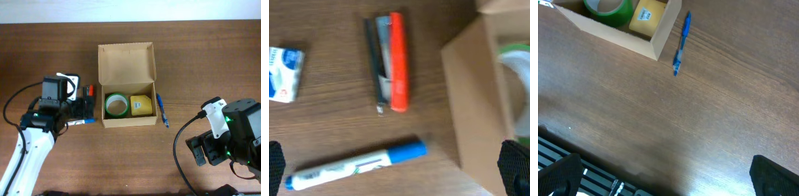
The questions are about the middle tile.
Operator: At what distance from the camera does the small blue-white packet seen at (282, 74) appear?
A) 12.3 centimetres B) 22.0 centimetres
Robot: B)
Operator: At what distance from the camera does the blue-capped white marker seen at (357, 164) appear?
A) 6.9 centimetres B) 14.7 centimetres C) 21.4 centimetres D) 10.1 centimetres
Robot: C)
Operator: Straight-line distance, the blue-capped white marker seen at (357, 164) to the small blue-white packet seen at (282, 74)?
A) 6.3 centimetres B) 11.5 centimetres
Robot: B)
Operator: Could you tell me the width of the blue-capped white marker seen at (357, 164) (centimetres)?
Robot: 1.7 centimetres
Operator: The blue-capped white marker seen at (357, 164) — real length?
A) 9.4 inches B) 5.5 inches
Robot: B)
